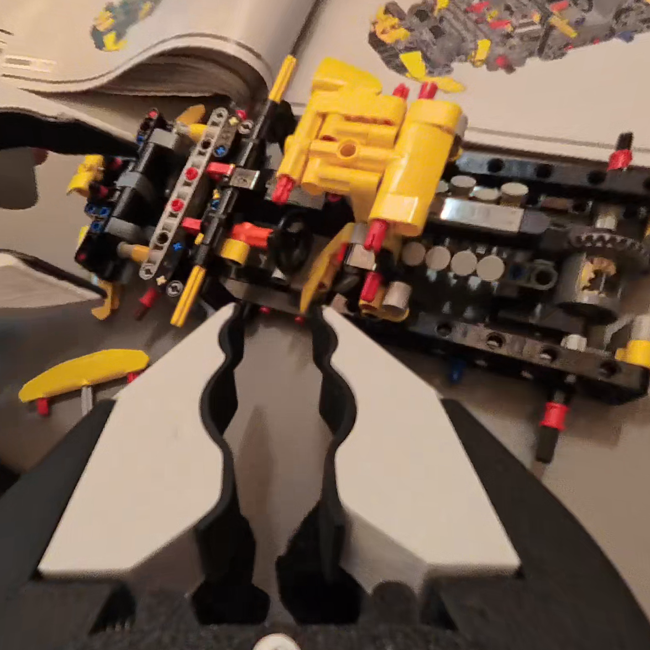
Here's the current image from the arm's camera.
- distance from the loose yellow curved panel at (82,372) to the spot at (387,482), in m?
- 0.169 m
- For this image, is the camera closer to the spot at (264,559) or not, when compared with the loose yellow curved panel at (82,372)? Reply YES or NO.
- YES
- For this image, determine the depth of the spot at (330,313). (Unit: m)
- 0.128 m
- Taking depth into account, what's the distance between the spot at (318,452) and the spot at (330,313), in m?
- 0.068 m
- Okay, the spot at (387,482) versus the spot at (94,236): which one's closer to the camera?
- the spot at (387,482)
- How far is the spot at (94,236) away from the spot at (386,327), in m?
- 0.139 m
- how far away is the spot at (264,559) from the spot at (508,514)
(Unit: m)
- 0.117 m
